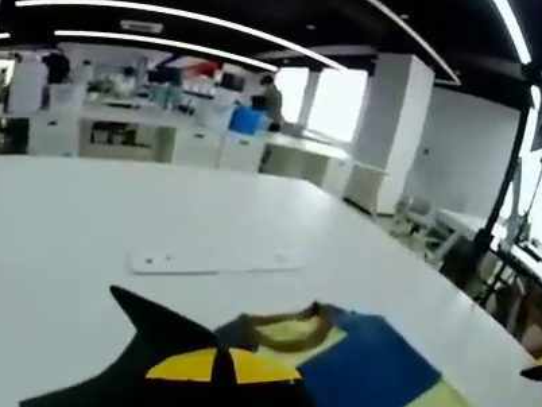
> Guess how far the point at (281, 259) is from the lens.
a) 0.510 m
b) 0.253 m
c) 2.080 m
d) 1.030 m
a
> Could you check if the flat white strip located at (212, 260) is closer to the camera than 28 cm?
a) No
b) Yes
a
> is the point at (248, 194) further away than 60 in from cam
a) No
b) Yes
a
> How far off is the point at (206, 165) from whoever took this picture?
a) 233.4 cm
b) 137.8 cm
a
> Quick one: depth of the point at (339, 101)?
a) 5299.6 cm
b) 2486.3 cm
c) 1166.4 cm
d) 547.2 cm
d
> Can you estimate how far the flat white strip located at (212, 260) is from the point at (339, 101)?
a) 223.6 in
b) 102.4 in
a
